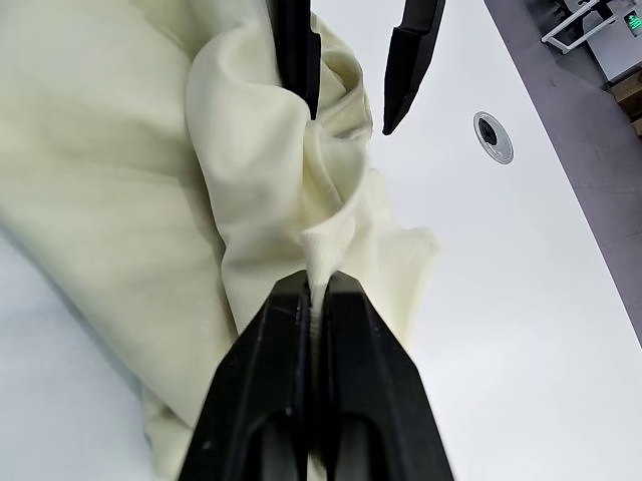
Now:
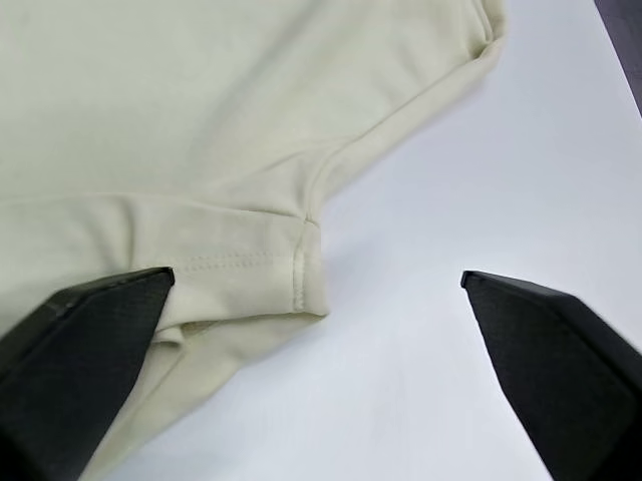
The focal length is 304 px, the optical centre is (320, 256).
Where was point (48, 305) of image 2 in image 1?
on the gripper
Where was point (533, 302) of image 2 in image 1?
on the gripper
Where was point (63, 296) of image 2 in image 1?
on the gripper
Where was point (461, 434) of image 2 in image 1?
out of view
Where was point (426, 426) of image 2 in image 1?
out of view
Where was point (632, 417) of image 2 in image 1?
on the gripper
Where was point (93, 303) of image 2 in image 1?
on the gripper
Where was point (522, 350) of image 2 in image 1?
on the gripper
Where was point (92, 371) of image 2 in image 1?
on the gripper
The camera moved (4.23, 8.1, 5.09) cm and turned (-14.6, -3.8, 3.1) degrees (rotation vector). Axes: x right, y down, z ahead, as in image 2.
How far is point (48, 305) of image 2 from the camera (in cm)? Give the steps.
Same point in image 1: it moves with the camera, so can't triangulate
Depth by eye ≈ 6.0 cm
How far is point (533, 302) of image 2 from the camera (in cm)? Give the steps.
Same point in image 1: it moves with the camera, so can't triangulate
Depth by eye ≈ 6.6 cm
